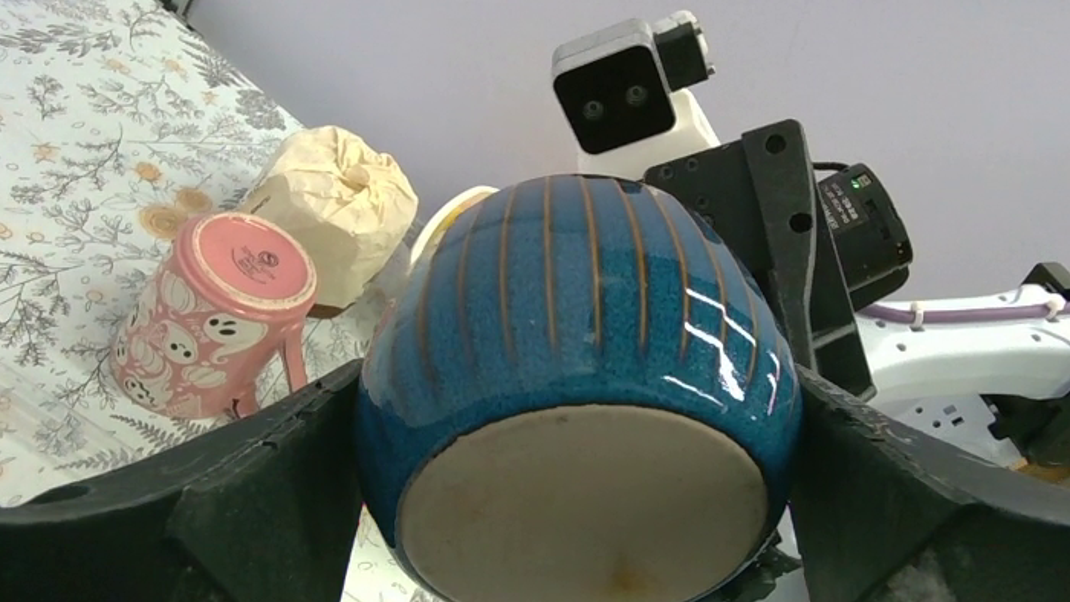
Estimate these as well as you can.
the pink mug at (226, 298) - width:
9.7 cm
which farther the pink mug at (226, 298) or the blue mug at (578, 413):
The pink mug
